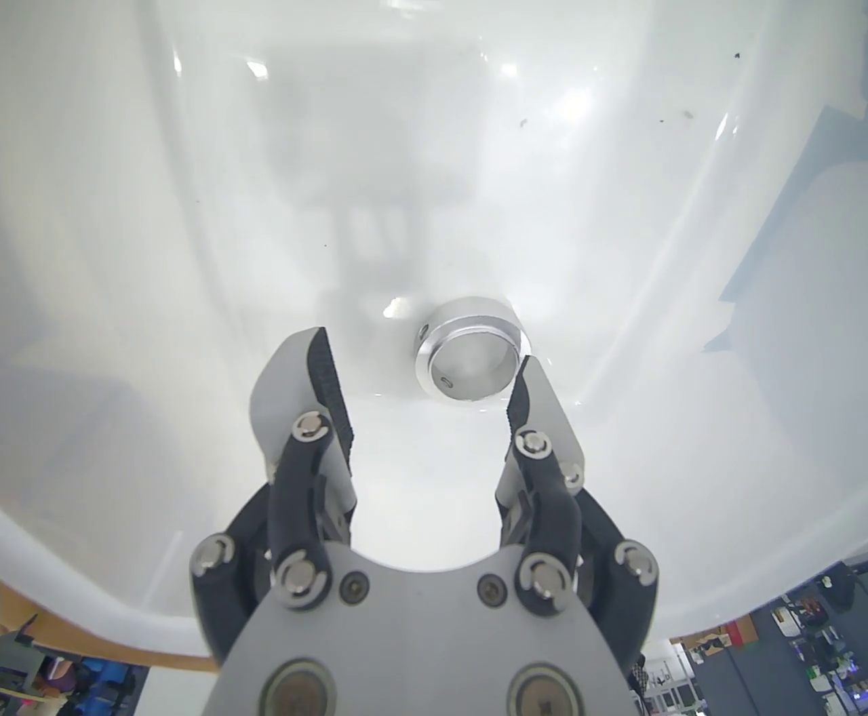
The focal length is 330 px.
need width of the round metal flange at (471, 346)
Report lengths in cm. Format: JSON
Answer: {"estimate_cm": 4.6}
